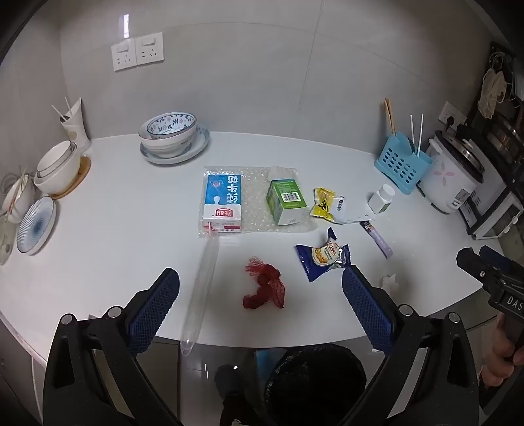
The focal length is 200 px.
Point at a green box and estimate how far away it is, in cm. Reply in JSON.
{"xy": [284, 199], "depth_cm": 35.5}
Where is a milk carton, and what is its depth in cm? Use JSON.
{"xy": [222, 200], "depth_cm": 35.0}
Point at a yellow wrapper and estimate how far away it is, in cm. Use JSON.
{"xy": [330, 207], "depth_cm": 42.7}
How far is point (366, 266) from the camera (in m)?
0.349
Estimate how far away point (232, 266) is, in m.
0.327
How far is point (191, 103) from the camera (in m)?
0.488
